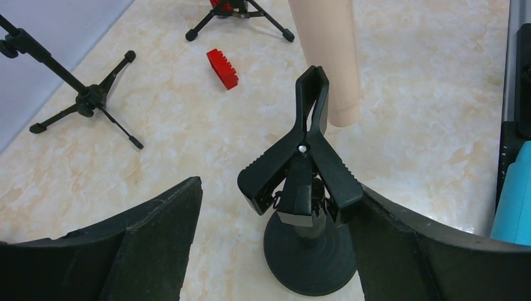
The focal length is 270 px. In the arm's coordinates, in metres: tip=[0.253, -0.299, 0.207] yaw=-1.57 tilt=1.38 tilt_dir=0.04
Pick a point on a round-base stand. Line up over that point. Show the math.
Round-base stand: pixel (312, 263)
Where the gripper would land: (269, 185)
Gap right in the image ≈ 0.014 m
Gap up in the image ≈ -0.019 m
Image right, in the arm's axes = (cos(yaw), sin(yaw)) = (cos(-1.57), sin(-1.57)) = (0.001, -1.000)
Image up, in the arm's axes = (-sin(yaw), cos(yaw)) = (1.000, 0.001)
Move = gap right * image right + gap up * image up = 0.014 * (0.001, -1.000) + (-0.019) * (1.000, 0.001) = (-0.019, -0.014) m
New position = tip + move = (0.253, -0.299) + (-0.019, -0.014) = (0.234, -0.313) m
Length of the move = sqrt((-0.019)^2 + (-0.014)^2) = 0.024 m
Lined up before the move (within 0.02 m)? 0.024 >= 0.02, so no
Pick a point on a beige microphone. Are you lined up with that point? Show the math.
Beige microphone: pixel (323, 18)
Where the gripper would land: (269, 185)
Gap right in the image ≈ 0.036 m
Gap up in the image ≈ 0.069 m
Image right, in the arm's axes = (cos(yaw), sin(yaw)) = (cos(-1.57), sin(-1.57)) = (0.001, -1.000)
Image up, in the arm's axes = (-sin(yaw), cos(yaw)) = (1.000, 0.001)
Move = gap right * image right + gap up * image up = 0.036 * (0.001, -1.000) + 0.069 * (1.000, 0.001) = (0.069, -0.036) m
New position = tip + move = (0.253, -0.299) + (0.069, -0.036) = (0.322, -0.335) m
Length of the move = sqrt(0.069^2 + (-0.036)^2) = 0.078 m
Lined up (within 0.02 m)? 0.078 >= 0.02, so no
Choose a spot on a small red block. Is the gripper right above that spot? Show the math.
Small red block: pixel (223, 69)
Where the gripper would land: (269, 185)
Gap right in the image ≈ -0.100 m
Gap up in the image ≈ 0.258 m
Image right, in the arm's axes = (cos(yaw), sin(yaw)) = (cos(-1.57), sin(-1.57)) = (0.001, -1.000)
Image up, in the arm's axes = (-sin(yaw), cos(yaw)) = (1.000, 0.001)
Move = gap right * image right + gap up * image up = -0.100 * (0.001, -1.000) + 0.258 * (1.000, 0.001) = (0.258, 0.100) m
New position = tip + move = (0.253, -0.299) + (0.258, 0.100) = (0.511, -0.199) m
Length of the move = sqrt(0.258^2 + 0.100^2) = 0.277 m
Lined up (within 0.02 m)? 0.277 >= 0.02, so no
